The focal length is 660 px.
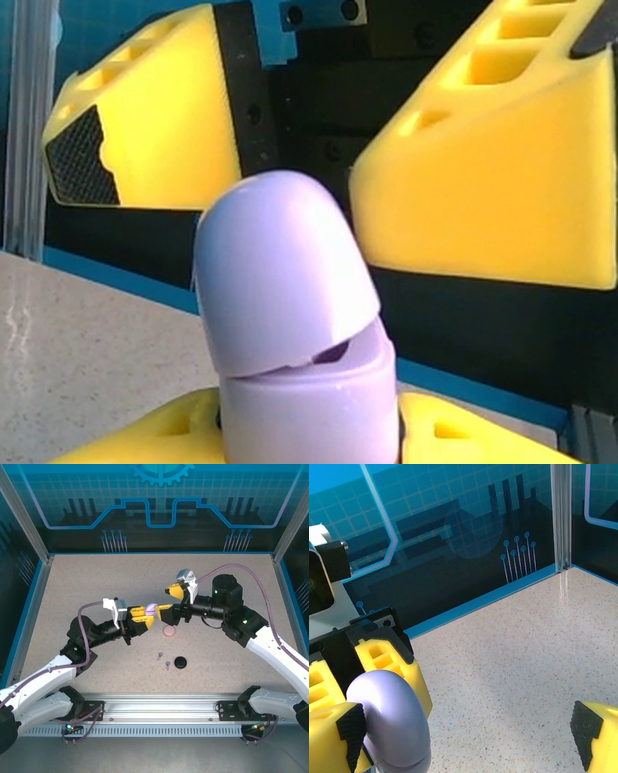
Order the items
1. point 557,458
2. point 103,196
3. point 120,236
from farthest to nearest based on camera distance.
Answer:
point 120,236, point 103,196, point 557,458

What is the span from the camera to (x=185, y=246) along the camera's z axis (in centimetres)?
85.2

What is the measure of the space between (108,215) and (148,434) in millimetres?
838

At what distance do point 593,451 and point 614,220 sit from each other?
66.4cm

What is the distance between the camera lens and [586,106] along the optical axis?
8.5cm

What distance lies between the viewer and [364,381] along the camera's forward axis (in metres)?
0.07

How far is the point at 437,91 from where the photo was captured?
9.5 cm

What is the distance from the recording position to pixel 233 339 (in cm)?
7.1

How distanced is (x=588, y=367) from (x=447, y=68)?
714 mm

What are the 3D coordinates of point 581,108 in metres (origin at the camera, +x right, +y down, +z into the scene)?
(0.035, -0.016, 0.085)

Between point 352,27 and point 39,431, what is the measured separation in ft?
1.64

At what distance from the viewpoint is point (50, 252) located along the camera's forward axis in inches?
36.16

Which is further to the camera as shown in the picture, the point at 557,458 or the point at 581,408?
the point at 581,408

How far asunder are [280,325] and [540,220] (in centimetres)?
4.2

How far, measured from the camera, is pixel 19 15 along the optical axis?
2.614 ft

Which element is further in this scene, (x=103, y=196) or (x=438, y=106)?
(x=103, y=196)

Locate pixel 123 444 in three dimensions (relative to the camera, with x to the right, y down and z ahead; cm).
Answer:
(-2.1, 2.4, 7.5)

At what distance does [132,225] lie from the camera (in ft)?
2.85

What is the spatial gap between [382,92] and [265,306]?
0.11m

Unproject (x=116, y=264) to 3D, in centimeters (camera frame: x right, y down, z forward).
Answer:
(-26.0, 4.3, 89.4)

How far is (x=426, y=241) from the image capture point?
3.60 inches

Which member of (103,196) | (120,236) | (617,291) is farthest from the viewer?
(120,236)

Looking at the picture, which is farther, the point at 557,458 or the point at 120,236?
the point at 120,236
